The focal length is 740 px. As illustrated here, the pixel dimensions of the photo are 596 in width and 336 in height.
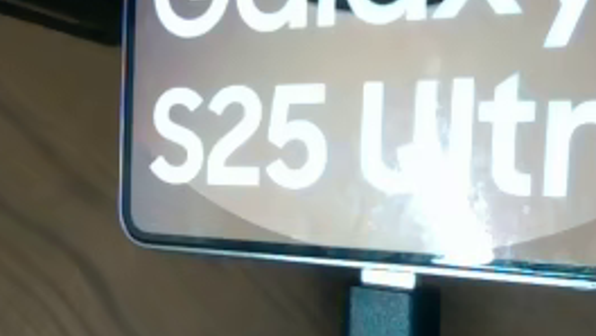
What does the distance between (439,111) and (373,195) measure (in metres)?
0.01

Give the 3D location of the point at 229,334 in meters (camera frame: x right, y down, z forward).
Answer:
(-0.038, 0.093, 0.405)

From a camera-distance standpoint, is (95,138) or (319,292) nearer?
(319,292)

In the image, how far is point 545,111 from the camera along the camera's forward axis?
0.08 meters

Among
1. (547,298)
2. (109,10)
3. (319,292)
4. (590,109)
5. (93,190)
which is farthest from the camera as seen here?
(93,190)

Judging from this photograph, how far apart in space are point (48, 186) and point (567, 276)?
49.1cm

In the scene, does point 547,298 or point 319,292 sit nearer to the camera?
point 547,298

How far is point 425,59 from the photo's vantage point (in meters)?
0.08

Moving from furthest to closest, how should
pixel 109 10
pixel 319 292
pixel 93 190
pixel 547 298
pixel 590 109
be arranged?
pixel 93 190 > pixel 319 292 > pixel 547 298 > pixel 109 10 > pixel 590 109

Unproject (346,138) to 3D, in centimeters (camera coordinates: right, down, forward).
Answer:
(0.6, -0.3, 8.6)

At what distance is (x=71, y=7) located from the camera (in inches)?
5.15

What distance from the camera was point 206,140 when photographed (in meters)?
0.09

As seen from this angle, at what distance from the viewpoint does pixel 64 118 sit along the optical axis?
21.47 inches

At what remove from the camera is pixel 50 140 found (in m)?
0.54

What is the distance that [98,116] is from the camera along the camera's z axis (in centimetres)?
53.0

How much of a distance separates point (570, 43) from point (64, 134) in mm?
501

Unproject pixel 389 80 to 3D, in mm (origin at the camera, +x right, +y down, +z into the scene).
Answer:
(10, -10, 84)

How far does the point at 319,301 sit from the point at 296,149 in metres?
0.31

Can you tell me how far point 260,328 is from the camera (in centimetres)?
39.8

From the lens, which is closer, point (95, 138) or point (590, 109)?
point (590, 109)

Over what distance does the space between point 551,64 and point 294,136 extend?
0.03 metres

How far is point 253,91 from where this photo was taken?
9.2cm
